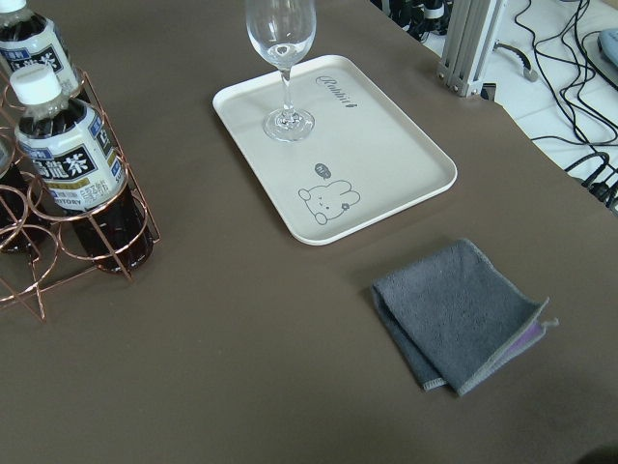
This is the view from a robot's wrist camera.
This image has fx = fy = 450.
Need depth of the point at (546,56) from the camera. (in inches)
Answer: About 34.4 inches from the camera.
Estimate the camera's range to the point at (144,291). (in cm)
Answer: Its depth is about 46.4 centimetres.
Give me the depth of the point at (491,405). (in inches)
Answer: 15.2 inches from the camera.
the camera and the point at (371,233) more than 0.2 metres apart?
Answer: Yes
